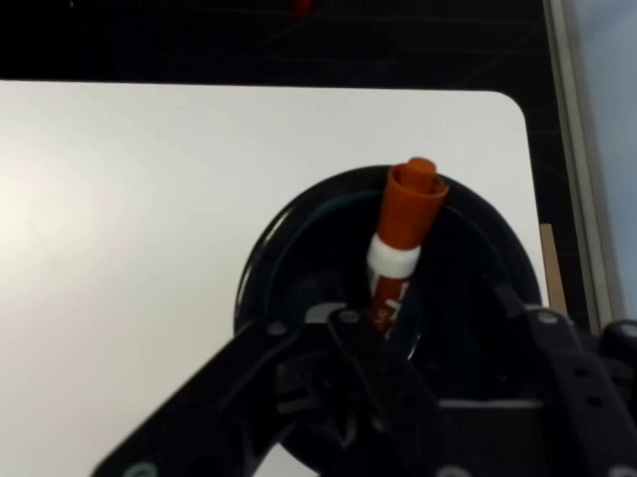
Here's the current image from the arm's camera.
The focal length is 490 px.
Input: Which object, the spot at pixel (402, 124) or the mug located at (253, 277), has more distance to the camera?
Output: The spot at pixel (402, 124).
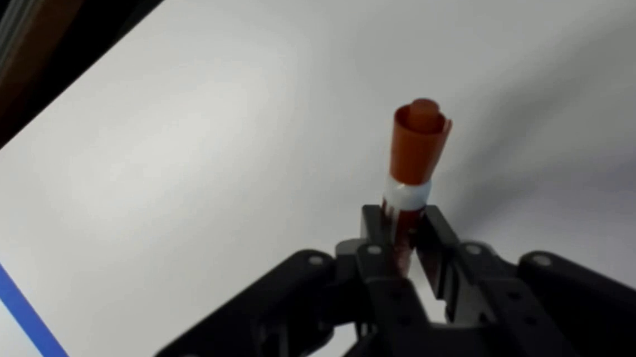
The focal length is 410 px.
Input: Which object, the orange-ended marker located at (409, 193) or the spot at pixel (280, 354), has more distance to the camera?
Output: The orange-ended marker located at (409, 193).
